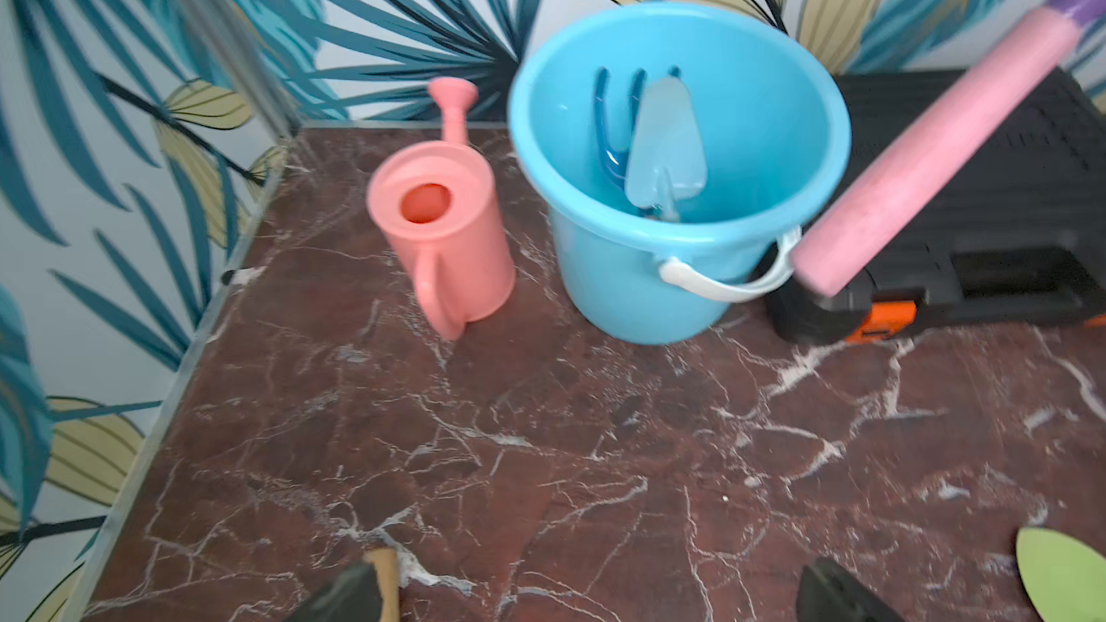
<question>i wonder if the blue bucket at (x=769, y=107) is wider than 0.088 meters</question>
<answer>yes</answer>
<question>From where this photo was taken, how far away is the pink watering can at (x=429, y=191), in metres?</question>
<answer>approx. 0.321 meters</answer>
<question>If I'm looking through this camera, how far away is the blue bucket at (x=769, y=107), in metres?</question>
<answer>approx. 0.312 meters</answer>
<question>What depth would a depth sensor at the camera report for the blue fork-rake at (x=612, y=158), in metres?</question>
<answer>approx. 0.341 meters</answer>
